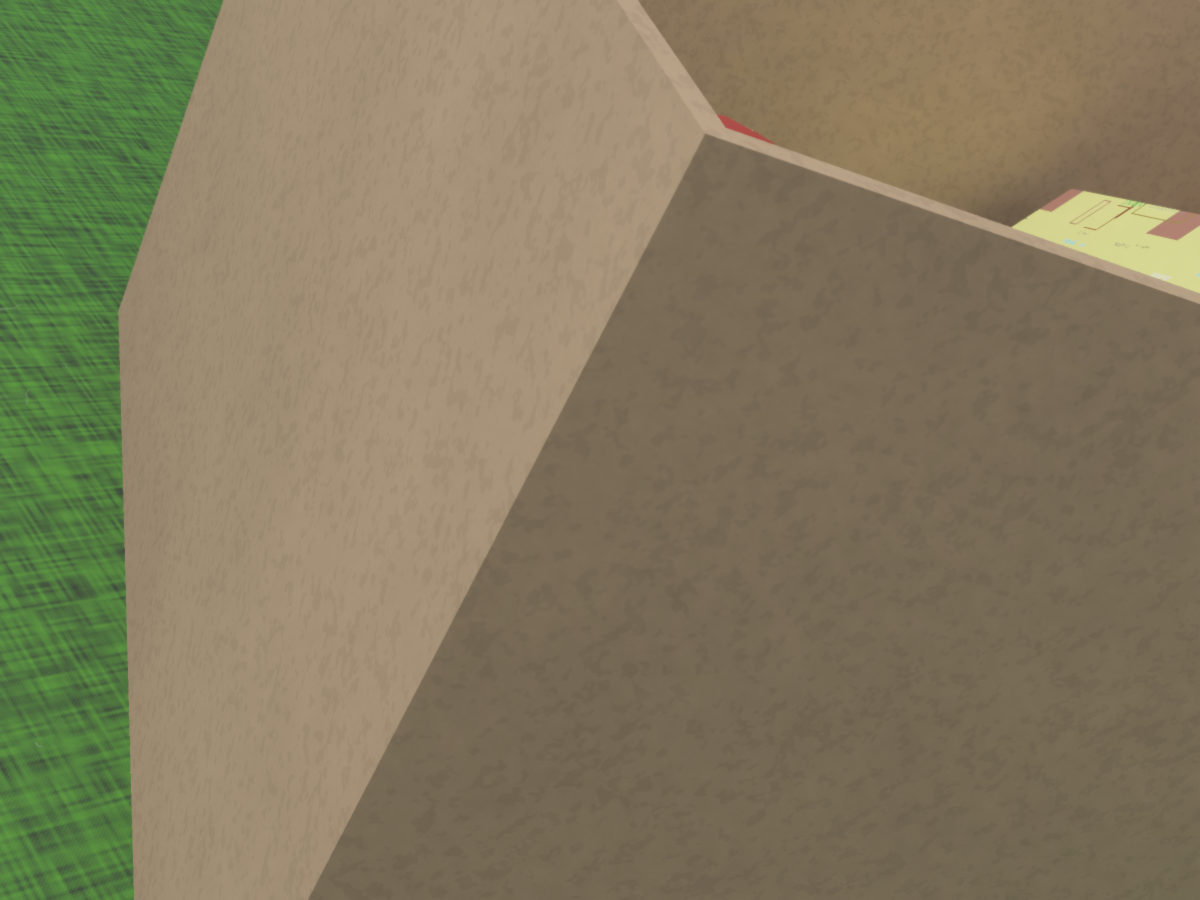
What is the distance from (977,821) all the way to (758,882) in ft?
0.128

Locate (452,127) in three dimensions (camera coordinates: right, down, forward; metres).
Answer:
(-0.023, -0.051, 0.252)

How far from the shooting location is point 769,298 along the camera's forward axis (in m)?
0.191

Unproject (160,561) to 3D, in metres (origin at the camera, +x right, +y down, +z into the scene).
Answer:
(-0.104, 0.026, 0.377)

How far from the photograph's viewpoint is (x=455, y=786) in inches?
9.08

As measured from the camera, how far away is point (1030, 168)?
1.831 ft

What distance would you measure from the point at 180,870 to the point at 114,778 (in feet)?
0.192

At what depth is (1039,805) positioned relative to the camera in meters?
0.271

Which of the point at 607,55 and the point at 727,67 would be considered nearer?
the point at 607,55

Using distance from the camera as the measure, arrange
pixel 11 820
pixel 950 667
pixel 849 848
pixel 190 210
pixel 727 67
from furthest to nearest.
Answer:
1. pixel 727 67
2. pixel 190 210
3. pixel 11 820
4. pixel 849 848
5. pixel 950 667

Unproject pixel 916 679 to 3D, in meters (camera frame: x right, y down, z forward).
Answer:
(0.048, 0.035, 0.242)

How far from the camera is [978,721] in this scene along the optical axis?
0.828ft

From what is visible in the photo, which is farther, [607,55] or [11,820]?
[11,820]

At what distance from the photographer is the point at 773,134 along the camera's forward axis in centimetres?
52.4

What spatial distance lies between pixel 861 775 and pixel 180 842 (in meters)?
0.137

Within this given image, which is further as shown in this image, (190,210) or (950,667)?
(190,210)

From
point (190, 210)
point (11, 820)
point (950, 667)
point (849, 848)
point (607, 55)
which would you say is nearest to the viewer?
point (607, 55)

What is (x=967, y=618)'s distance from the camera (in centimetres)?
23.6

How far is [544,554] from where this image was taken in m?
0.207

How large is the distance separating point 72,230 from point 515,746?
36.8 centimetres

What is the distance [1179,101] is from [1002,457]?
1.280 ft

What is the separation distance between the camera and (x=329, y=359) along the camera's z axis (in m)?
0.286
